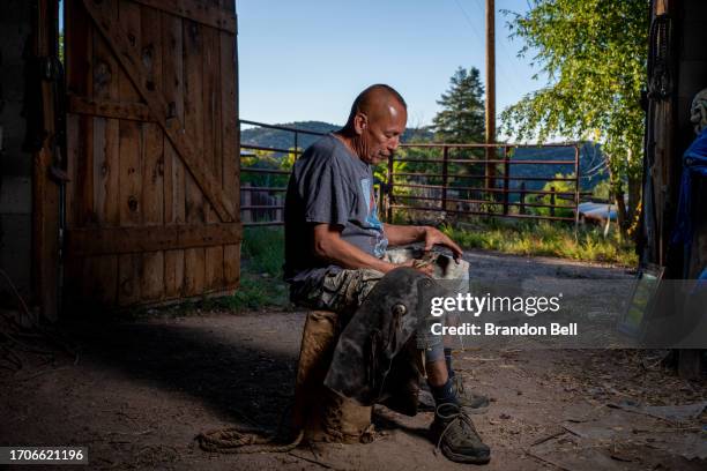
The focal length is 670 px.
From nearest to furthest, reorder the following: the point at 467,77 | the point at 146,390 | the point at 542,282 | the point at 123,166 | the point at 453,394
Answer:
1. the point at 453,394
2. the point at 146,390
3. the point at 123,166
4. the point at 542,282
5. the point at 467,77

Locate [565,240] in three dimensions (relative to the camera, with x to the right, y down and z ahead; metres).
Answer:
(3.33, 0.08, 10.47)

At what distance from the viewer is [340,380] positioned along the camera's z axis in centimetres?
263

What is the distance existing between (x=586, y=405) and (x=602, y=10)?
9.61 metres

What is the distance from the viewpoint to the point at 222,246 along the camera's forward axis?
6.07m

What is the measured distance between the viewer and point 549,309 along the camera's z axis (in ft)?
19.7

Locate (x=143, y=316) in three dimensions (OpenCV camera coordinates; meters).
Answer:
(-1.67, 0.65, 5.32)

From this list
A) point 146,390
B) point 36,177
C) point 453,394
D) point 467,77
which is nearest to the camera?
point 453,394

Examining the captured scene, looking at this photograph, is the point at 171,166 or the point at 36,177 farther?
the point at 171,166

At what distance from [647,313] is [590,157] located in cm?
959

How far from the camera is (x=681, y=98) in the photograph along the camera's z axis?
4.35 m

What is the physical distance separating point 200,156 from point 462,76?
4633 cm

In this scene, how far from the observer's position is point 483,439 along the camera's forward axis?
9.83ft

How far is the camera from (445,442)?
2.84 meters

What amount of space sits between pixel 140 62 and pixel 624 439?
430cm

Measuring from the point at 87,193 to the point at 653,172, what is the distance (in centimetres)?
407

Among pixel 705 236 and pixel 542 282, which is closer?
pixel 705 236

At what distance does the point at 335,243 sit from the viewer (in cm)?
272

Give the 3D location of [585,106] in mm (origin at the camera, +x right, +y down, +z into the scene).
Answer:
(4105, -2283, 11820)

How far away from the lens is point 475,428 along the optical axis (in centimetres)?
300

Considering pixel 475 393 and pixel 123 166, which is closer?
pixel 475 393

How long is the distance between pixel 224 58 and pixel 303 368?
12.9 feet

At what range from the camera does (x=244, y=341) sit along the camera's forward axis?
15.7ft
